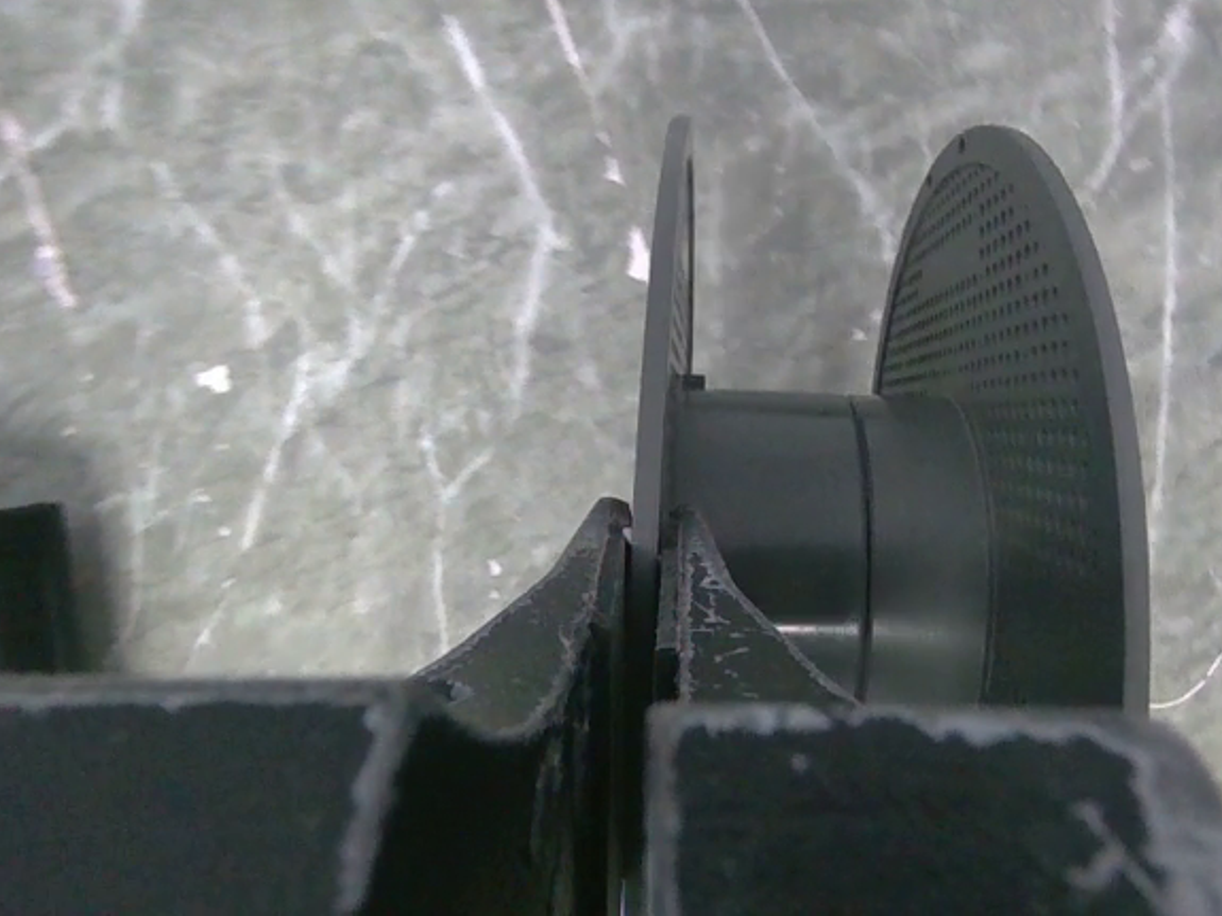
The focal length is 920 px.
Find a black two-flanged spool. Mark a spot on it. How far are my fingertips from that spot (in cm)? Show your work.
Where the fingertips would meet: pixel (657, 519), depth ≈ 14.9 cm
Black two-flanged spool: pixel (925, 513), depth ≈ 18.3 cm
Ahead = object depth − fingertip depth = 18.3 − 14.9 = 3.4 cm
Right of the fingertips ≈ 5.2 cm
Down from the fingertips ≈ 0.3 cm
Straight-line distance = √(ahead² + right² + down²) = √(3.4² + 5.2² + 0.3²) = 6.2 cm
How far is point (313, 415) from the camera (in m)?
0.370
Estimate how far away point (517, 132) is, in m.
0.366
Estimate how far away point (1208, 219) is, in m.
0.367
